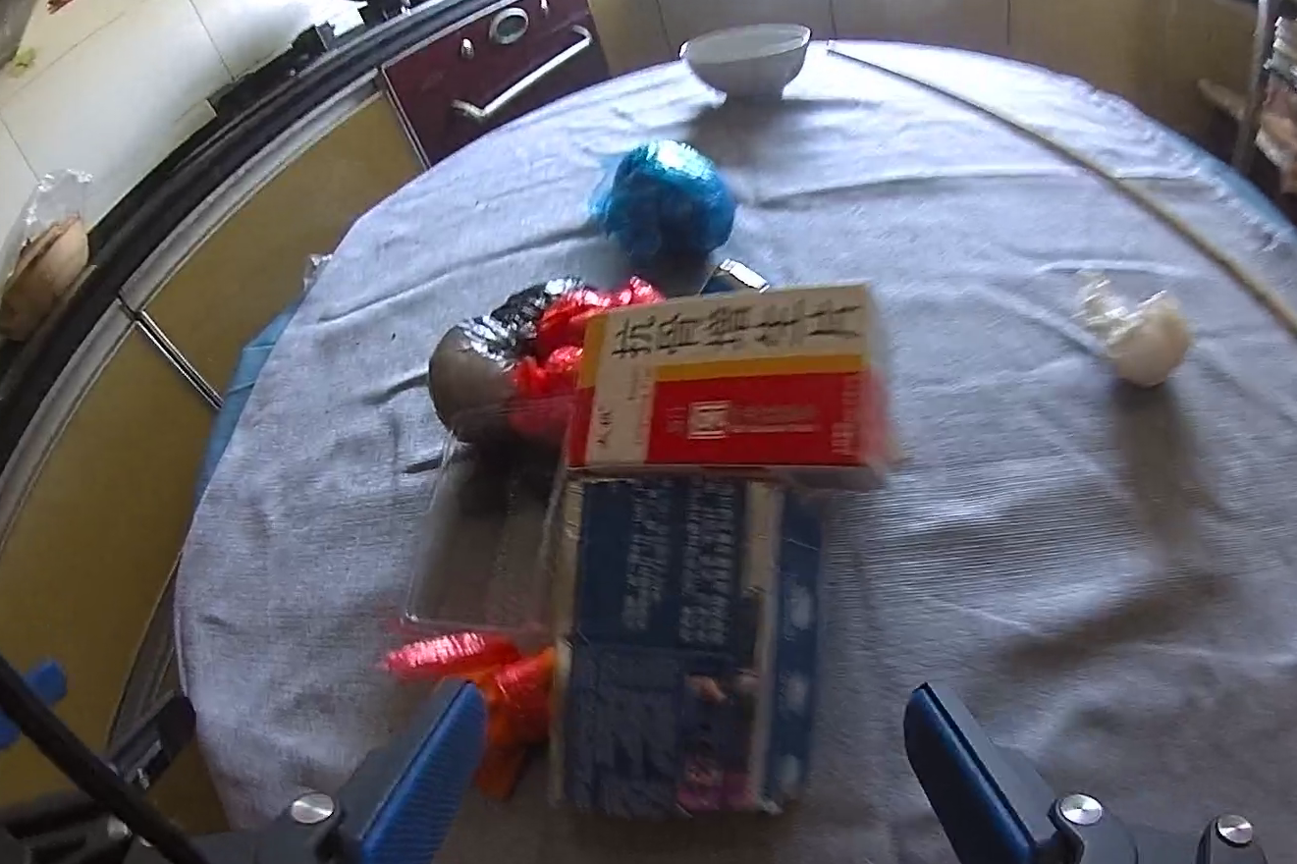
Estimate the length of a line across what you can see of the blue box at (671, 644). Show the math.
True size ≈ 7.1 cm
Edge pixels: (563, 640), (817, 651)
Size in the image = √((817 - 563)² + (651 - 640)²) = 254 px
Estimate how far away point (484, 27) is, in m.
0.647
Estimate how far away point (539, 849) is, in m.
0.175
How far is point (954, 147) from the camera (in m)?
0.347
